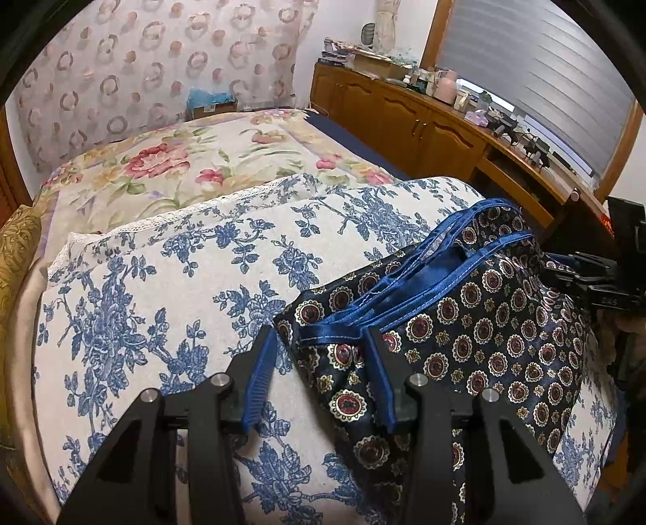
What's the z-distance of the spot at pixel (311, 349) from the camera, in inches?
4.2
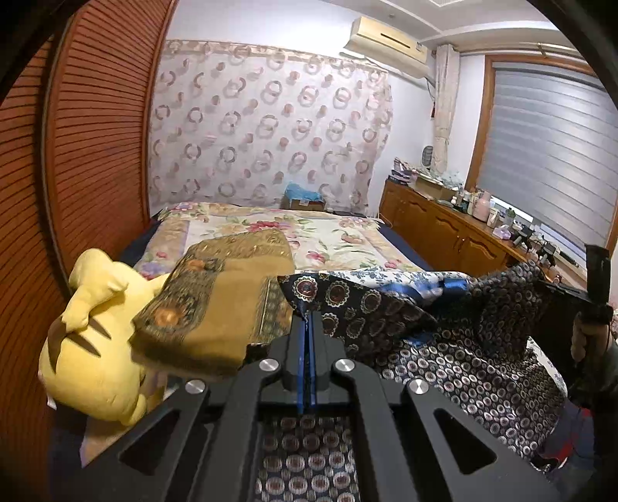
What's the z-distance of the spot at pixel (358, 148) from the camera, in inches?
78.2
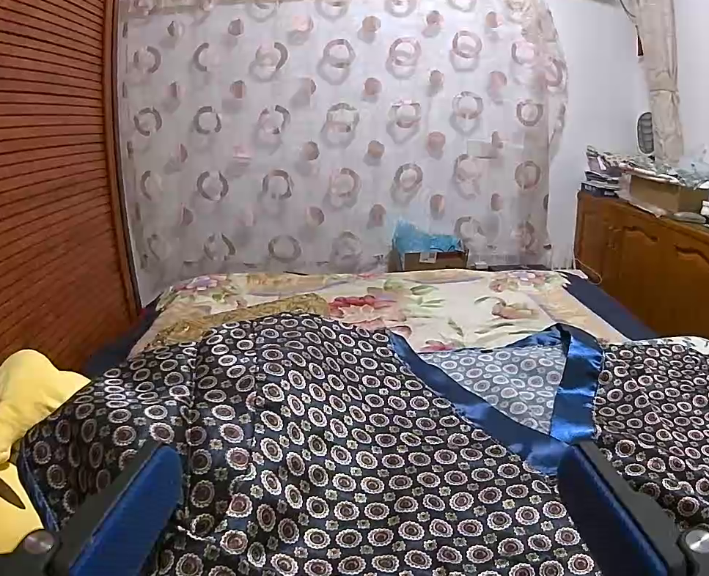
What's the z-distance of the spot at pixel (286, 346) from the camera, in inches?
13.6
